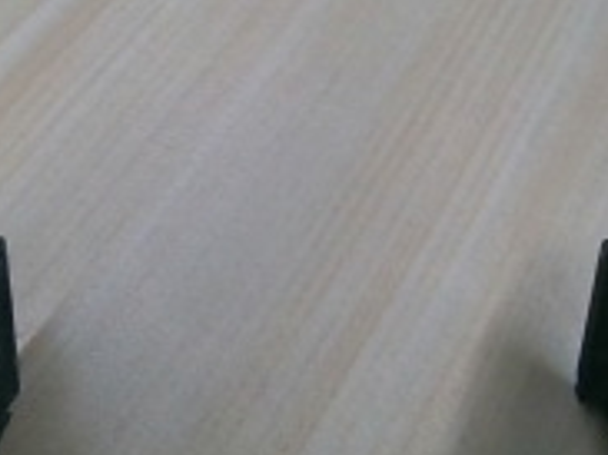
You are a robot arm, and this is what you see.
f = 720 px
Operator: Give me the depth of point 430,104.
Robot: 0.131 m
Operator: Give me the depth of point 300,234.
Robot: 0.115 m
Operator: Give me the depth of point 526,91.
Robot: 0.134 m
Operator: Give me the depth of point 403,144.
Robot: 0.126 m
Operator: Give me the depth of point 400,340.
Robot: 0.108 m
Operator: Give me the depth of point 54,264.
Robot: 0.108 m
